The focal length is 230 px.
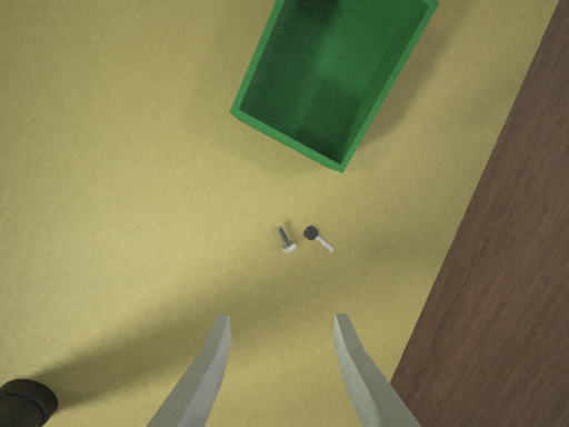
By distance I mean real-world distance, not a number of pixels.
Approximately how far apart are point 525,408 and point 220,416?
2.09 metres

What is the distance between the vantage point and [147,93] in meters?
0.26

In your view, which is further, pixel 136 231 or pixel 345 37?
pixel 136 231

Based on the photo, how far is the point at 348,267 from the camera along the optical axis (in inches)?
13.07

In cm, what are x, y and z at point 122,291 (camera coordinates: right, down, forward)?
(-23.2, 11.2, 32.8)

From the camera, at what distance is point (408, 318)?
1.184ft

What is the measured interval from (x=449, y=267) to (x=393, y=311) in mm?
1010

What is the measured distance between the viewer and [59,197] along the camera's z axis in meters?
0.29

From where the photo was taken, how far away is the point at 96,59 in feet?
0.82

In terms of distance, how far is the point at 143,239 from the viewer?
1.011 feet

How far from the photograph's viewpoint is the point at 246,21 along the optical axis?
9.67 inches

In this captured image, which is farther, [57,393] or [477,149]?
[57,393]

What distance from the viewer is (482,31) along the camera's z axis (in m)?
0.26

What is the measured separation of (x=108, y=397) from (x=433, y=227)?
1.908ft

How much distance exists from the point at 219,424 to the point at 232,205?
1.326 feet

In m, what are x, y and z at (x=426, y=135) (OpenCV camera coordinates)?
(0.177, -0.098, 0.285)

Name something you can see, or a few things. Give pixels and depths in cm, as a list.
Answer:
- bolt [285, 239]: 30.2 cm
- key [313, 236]: 31.3 cm
- bin [328, 71]: 25.9 cm

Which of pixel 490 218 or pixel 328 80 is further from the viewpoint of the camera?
pixel 490 218
